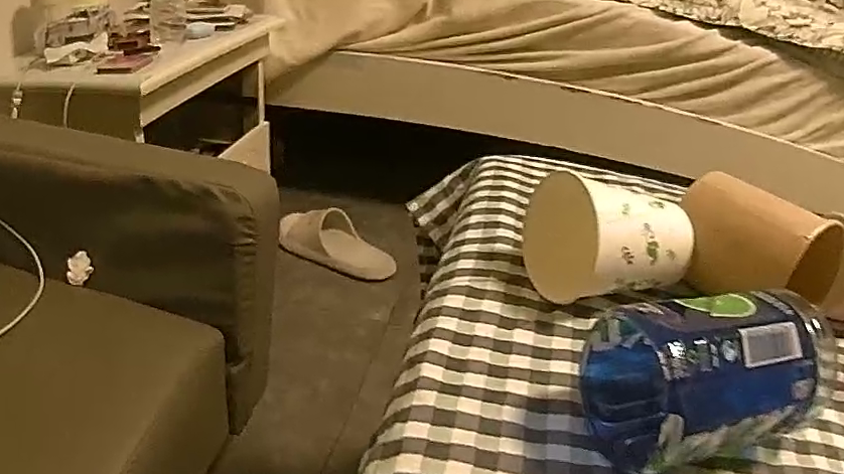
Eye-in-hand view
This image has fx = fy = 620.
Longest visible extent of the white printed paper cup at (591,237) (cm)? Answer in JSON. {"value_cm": 9.6}
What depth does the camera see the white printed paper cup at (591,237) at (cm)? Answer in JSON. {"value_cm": 30.1}
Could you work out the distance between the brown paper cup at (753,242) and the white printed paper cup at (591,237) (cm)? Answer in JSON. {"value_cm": 9.5}
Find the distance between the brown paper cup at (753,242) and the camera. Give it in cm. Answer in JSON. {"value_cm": 30.3}
